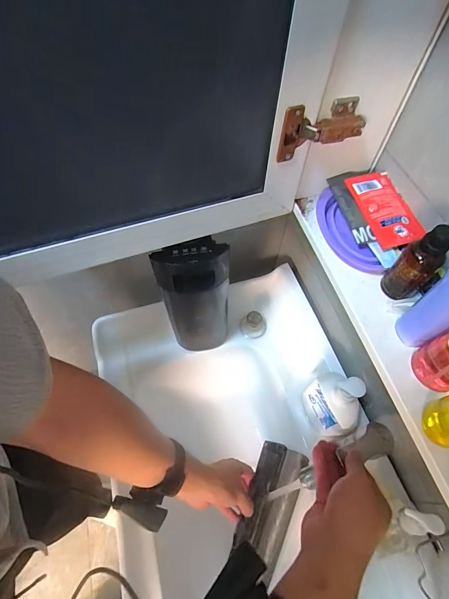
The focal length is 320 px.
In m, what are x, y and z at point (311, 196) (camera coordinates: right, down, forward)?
(0.118, -0.140, 0.438)

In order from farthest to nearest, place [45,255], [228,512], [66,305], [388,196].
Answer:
[66,305]
[228,512]
[388,196]
[45,255]

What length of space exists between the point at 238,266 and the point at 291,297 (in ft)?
0.566

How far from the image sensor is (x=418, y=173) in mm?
370

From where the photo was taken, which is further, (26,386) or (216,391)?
(216,391)

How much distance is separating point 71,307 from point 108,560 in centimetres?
94.7

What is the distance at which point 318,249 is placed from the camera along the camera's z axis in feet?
1.326

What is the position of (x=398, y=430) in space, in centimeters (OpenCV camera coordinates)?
(28.2, 21.2, 52.4)

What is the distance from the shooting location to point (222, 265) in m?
0.453

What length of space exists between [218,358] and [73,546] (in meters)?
0.983

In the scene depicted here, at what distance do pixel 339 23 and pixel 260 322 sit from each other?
541mm

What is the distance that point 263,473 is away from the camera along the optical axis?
22.05 inches

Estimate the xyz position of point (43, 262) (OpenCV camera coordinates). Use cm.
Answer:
(-20.4, -4.2, 36.4)

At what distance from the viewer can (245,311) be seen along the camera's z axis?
29.58 inches

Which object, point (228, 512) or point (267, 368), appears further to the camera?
point (267, 368)

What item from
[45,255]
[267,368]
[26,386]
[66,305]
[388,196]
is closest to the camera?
[26,386]

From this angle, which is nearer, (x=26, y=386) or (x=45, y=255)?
(x=26, y=386)

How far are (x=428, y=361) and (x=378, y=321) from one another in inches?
2.47

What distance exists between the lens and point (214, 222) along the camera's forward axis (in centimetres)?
40.5

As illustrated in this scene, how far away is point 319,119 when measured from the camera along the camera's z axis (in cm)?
33.7

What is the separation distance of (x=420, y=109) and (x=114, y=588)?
1485 mm

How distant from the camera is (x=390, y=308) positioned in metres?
0.357

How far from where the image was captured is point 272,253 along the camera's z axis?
0.828m
